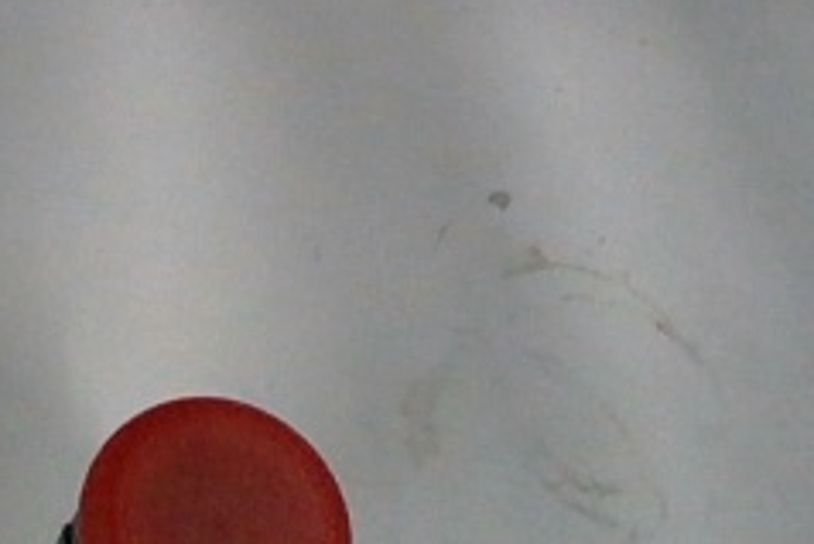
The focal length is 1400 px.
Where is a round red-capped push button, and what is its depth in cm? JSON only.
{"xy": [210, 508], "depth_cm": 18.9}
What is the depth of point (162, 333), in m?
0.294
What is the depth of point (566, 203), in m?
0.344
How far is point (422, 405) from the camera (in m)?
0.297
